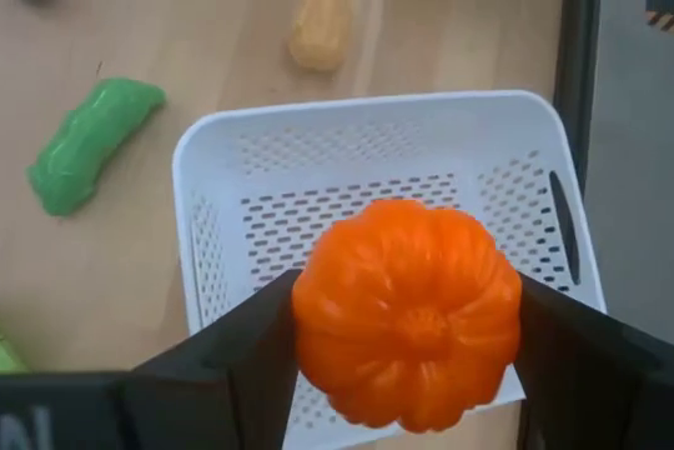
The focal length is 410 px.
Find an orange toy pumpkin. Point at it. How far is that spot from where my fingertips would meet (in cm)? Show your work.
Where the fingertips would meet: pixel (393, 291), depth ≈ 10.9 cm
Orange toy pumpkin: pixel (407, 291), depth ≈ 8.4 cm
Ahead = object depth − fingertip depth = 8.4 − 10.9 = -2.5 cm
Right of the fingertips ≈ 0.0 cm
Down from the fingertips ≈ -0.4 cm
Distance = √(ahead² + right² + down²) = √((-2.5)² + 0.0² + (-0.4)²) = 2.5 cm
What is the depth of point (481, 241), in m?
0.091
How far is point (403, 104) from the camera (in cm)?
20.4
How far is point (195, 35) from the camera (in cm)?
26.0
